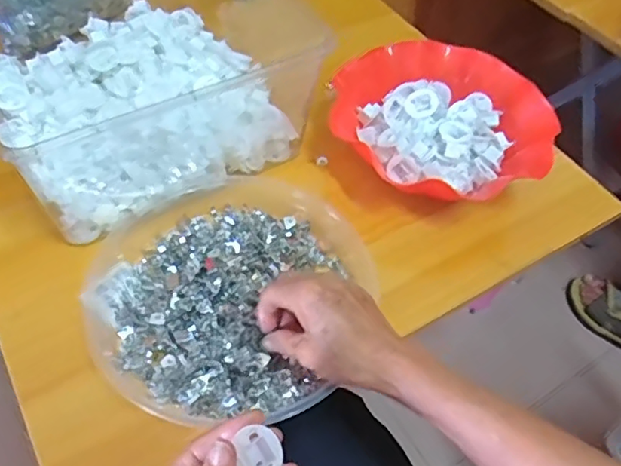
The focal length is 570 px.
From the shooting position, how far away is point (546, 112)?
1.945 feet

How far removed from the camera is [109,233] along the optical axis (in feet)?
1.72

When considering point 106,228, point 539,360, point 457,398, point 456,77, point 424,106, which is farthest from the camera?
point 539,360

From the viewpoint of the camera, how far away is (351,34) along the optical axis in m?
0.80

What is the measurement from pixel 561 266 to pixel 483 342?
23.3 cm

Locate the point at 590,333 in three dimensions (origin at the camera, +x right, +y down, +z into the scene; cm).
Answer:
(53.6, 19.3, 108.7)

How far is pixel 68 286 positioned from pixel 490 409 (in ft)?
1.17

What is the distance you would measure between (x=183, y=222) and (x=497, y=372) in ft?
2.67

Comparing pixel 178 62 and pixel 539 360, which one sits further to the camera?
pixel 539 360

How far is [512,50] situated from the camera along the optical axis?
1.62 meters

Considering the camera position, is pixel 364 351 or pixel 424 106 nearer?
pixel 364 351

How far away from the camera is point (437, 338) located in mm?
1154

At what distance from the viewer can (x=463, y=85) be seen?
662 mm

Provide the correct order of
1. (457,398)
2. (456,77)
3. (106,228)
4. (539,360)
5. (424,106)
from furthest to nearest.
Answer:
1. (539,360)
2. (456,77)
3. (424,106)
4. (106,228)
5. (457,398)

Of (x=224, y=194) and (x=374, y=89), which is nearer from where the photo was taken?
(x=224, y=194)

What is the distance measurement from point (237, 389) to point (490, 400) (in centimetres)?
18.6

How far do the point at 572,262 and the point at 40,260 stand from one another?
3.418 ft

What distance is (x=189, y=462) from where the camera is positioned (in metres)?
0.32

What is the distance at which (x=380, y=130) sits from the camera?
601 mm

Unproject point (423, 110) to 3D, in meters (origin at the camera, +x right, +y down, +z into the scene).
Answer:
(0.116, -0.125, 0.581)

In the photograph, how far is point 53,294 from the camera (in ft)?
1.60

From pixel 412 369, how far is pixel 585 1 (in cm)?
74.6

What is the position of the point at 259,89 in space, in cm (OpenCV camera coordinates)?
(-5.6, -15.8, 62.4)
